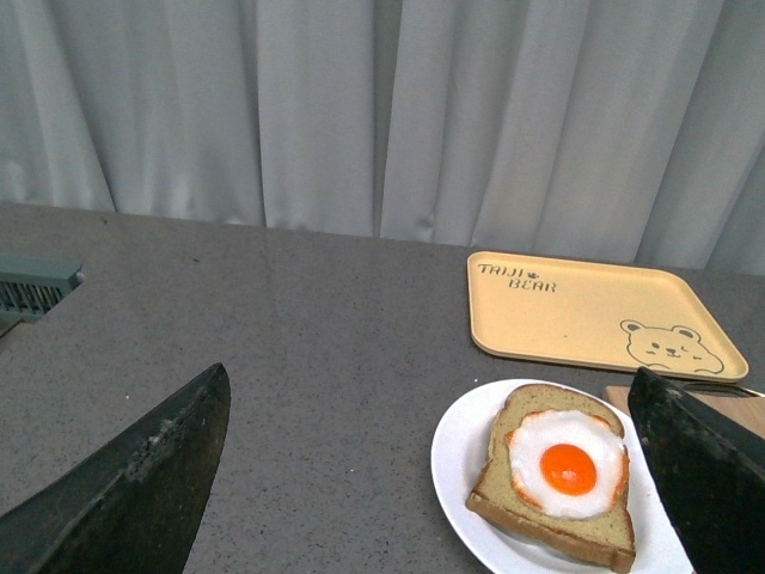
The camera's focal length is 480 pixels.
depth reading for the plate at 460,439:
402 millimetres
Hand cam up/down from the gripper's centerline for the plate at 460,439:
down
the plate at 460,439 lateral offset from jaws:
right: 57 millimetres
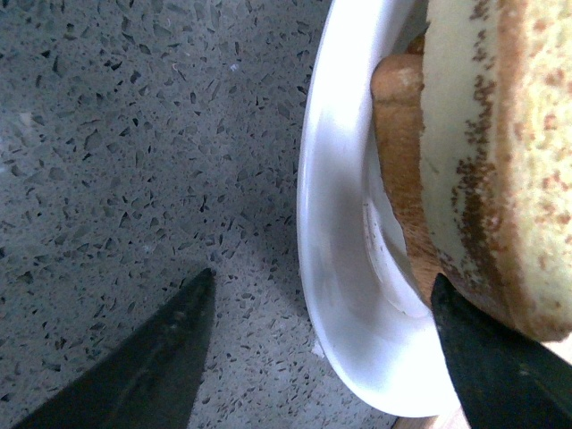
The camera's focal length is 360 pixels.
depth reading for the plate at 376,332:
110 millimetres
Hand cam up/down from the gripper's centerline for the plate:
down
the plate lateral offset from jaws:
right: 18 millimetres
